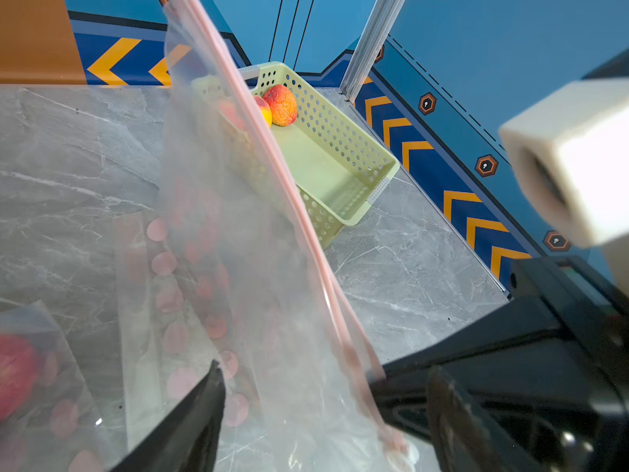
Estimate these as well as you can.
Let me know the depth of point (x=468, y=409).
1: 72 mm
2: 41 mm
Answer:
1: 72 mm
Report the depth value at point (x=35, y=45).
1: 375 mm
2: 195 mm
3: 53 mm
4: 101 mm
Answer:
1: 375 mm
Work out which of point (x=532, y=54) and point (x=97, y=353) is closer to the camera.
1: point (x=532, y=54)
2: point (x=97, y=353)
Answer:
2: point (x=97, y=353)
Looking at this photo, what's the depth of point (x=19, y=205)?
1: 299 mm
2: 487 mm
Answer:
1: 299 mm
camera distance: point (x=561, y=260) less than point (x=207, y=392)?
1: No
2: Yes
Answer:
1: No
